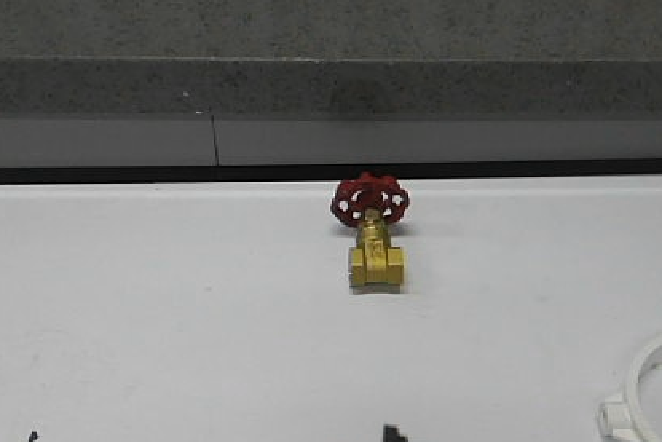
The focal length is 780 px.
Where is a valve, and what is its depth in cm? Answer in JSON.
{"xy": [369, 201], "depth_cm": 51.6}
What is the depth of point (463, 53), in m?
0.52
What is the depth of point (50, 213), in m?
0.55
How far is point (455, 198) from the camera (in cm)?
57.0
